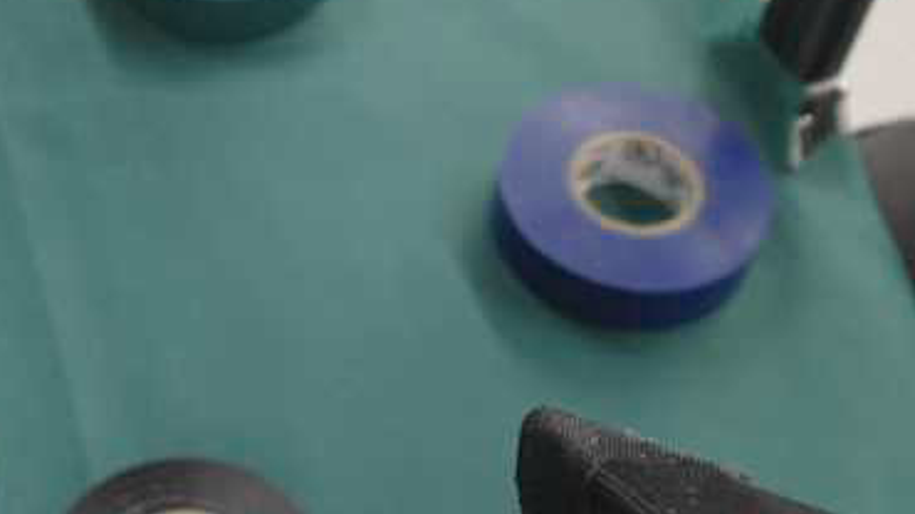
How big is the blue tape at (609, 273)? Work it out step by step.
Actual size ≈ 7.3 cm
Opposite edges: (500, 176), (761, 242)
Size in pixels = √((761 − 500)² + (242 − 176)²) = 269 px
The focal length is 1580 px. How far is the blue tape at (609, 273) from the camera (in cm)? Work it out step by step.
Distance from the camera = focal length × actual size ÷ size in pixels = 1580 × 7.3 ÷ 269 = 42.9 cm
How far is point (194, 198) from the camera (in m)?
0.460
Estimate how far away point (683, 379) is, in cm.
42.8
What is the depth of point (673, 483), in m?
0.131
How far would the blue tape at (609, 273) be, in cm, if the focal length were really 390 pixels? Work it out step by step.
Distance from the camera = focal length × actual size ÷ size in pixels = 390 × 7.3 ÷ 269 = 10.6 cm
